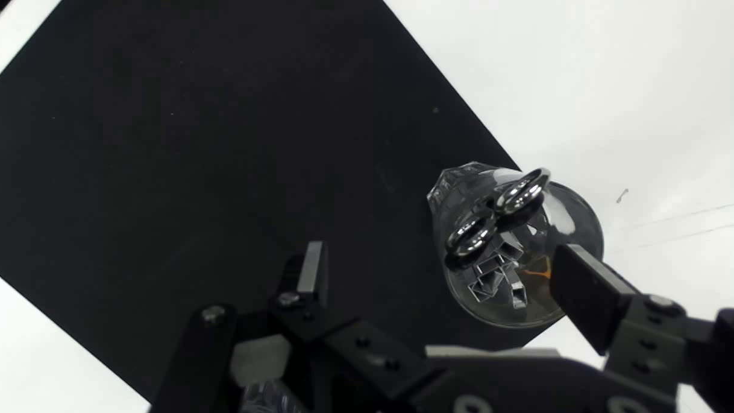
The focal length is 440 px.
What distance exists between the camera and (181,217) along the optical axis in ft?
1.148

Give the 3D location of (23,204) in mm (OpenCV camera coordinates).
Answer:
(-273, -2, 347)

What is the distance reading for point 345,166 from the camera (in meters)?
0.340

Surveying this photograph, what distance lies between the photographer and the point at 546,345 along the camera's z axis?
1.263ft

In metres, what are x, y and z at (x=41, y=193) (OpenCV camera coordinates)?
(-0.257, -0.010, 0.344)

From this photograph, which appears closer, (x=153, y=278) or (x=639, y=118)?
(x=639, y=118)

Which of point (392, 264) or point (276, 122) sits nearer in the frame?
point (276, 122)

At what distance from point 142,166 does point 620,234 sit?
386 mm

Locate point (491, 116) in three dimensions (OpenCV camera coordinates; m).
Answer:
(0.095, -0.068, 0.334)

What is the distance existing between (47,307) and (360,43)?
341 mm

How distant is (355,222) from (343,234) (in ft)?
0.046

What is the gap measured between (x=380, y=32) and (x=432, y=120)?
0.074 m

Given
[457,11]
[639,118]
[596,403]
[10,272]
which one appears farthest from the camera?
[10,272]

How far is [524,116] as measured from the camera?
33.4 cm

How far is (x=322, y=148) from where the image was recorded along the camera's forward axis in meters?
0.337

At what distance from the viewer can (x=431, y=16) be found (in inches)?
12.42

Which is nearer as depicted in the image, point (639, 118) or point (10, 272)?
point (639, 118)

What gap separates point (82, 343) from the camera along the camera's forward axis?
0.381 m

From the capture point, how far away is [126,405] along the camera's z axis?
1.312 feet

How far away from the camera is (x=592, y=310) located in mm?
138

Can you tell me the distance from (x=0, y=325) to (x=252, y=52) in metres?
0.325

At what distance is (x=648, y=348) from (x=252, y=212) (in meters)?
0.297

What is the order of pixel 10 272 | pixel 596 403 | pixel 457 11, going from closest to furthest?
pixel 596 403
pixel 457 11
pixel 10 272
